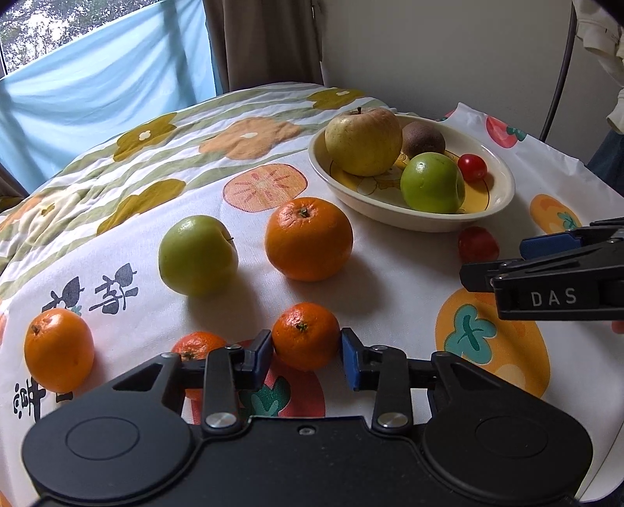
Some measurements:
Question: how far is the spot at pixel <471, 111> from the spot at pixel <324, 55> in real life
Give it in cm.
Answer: ~115 cm

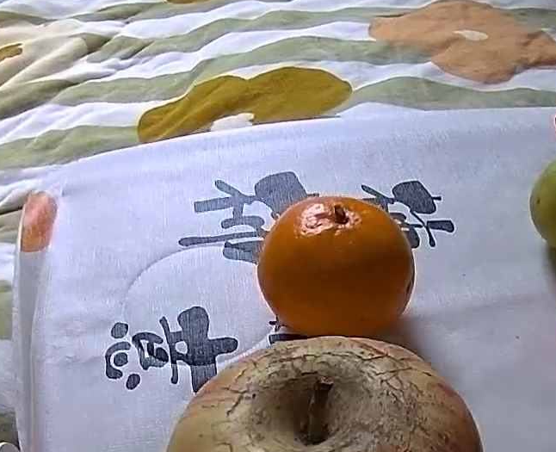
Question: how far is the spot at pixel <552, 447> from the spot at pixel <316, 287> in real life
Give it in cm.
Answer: ~11 cm

